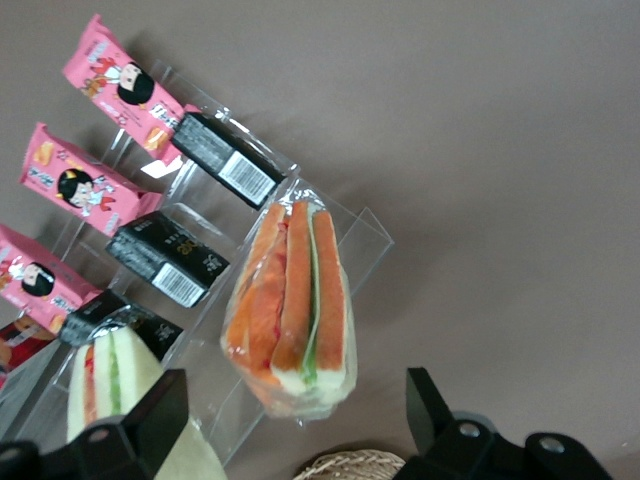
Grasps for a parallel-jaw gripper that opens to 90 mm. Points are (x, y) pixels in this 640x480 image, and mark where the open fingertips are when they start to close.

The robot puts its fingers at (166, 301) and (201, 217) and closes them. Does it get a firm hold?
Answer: Yes

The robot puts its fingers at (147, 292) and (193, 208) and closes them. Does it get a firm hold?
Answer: Yes

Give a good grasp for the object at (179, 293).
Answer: [[132, 214], [215, 296]]

